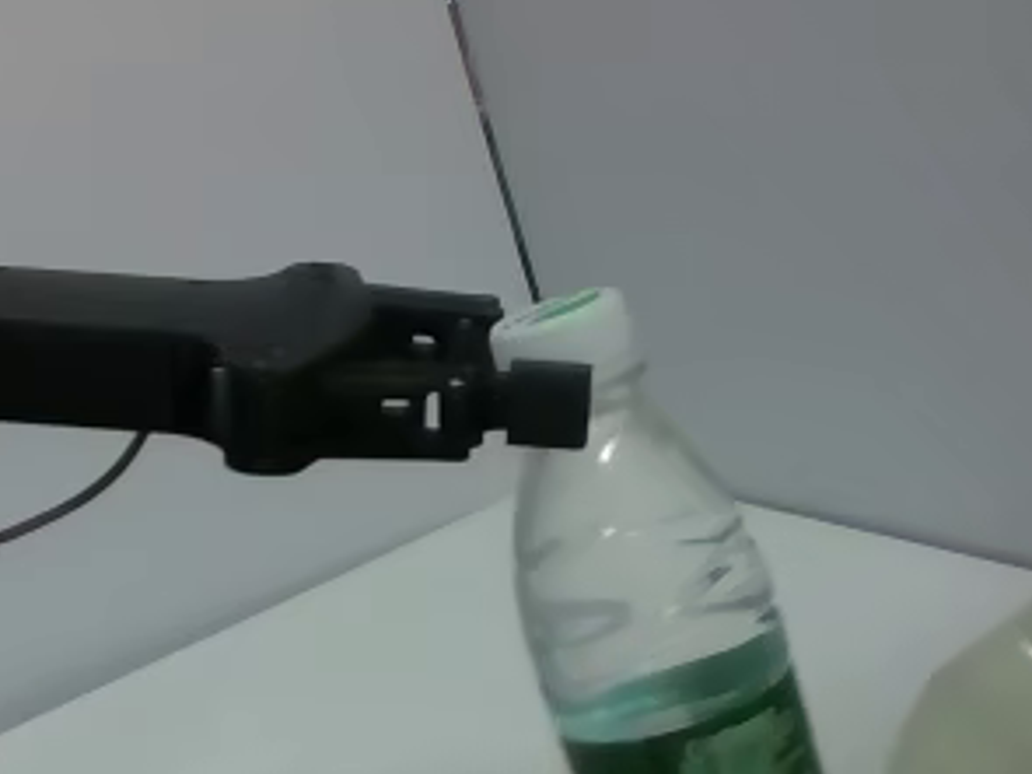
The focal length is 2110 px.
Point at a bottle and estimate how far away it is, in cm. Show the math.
Location: (648, 600)
Endpoints: (555, 716), (785, 645)
Apparent size = √((785 - 555)² + (716 - 645)²) = 241 px
Actual size ≈ 5.8 cm
Distance = focal length × actual size / apparent size = 2110 × 5.8 / 241 = 50.8 cm
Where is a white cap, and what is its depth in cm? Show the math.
Location: (585, 327)
Endpoints: (499, 361), (631, 327)
Apparent size = √((631 - 499)² + (361 - 327)²) = 136 px
Actual size ≈ 3.2 cm
Distance = focal length × actual size / apparent size = 2110 × 3.2 / 136 = 49.6 cm
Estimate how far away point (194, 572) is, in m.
0.98
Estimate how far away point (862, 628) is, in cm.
77.9
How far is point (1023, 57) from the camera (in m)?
0.68
